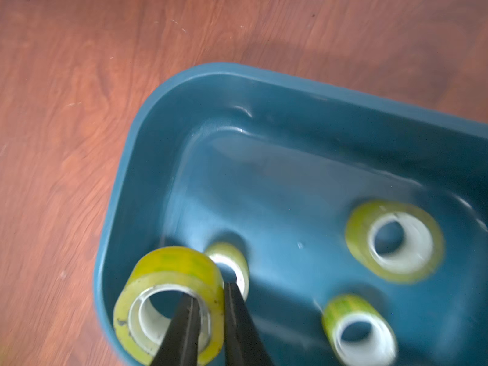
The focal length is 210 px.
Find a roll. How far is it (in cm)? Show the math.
Location: (406, 266)
Endpoints: (387, 280), (402, 203)
Size in the image = √((402 − 387)² + (280 − 203)²) = 78 px
Physical size ≈ 4.9 cm
Depth = focal length × physical size / size in the image = 210 × 4.9 / 78 = 13.2 cm
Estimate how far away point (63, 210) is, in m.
0.195
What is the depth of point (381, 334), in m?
0.138
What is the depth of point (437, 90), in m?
0.144
